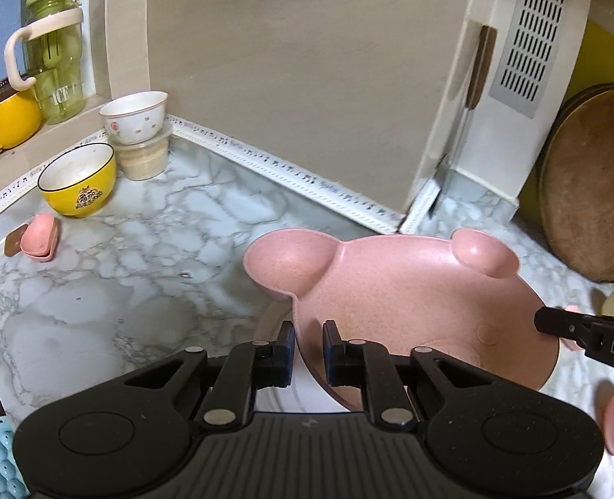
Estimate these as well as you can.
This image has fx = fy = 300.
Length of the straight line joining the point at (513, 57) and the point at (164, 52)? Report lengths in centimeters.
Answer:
Around 53.3cm.
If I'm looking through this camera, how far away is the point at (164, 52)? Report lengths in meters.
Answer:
I'd estimate 0.367m.
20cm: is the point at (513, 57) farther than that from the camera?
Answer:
yep
